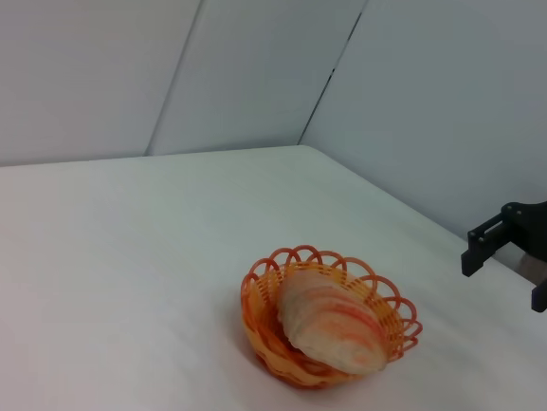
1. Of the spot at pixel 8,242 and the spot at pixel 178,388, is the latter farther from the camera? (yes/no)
no
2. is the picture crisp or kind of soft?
kind of soft and slightly blurry
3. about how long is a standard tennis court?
about 24 metres (78 feet)
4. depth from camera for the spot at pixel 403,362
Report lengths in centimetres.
48.3 cm, roughly.
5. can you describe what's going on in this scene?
an orange basket with a pale, reddish-streaked item that looks like bread sits on a plain white table. light grey panels stand behind the table, and part of a black gripper pokes in from the right edge.
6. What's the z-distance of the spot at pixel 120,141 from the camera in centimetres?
Roughly 59.0 cm from the viewpoint.
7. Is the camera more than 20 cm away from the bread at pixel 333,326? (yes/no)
yes
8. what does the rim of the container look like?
a row of open, looped arches
